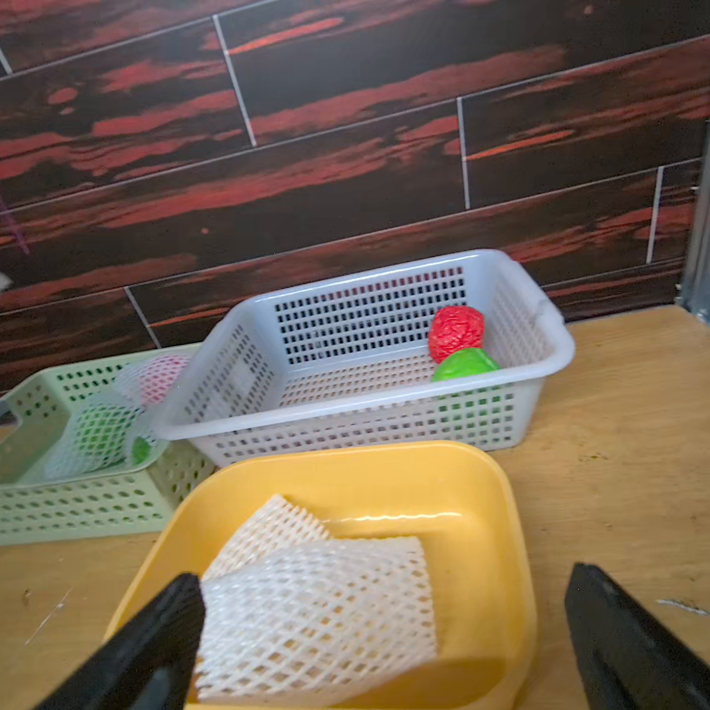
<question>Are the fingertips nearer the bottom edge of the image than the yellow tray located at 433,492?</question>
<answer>yes</answer>
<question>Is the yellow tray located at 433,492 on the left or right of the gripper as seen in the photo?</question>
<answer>right</answer>
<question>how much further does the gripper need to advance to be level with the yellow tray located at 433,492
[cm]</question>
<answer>18.3 centimeters</answer>
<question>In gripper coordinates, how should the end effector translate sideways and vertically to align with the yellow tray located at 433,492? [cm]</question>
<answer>right 4.2 centimeters, down 14.5 centimeters</answer>
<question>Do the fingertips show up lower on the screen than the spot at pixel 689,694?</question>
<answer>no</answer>
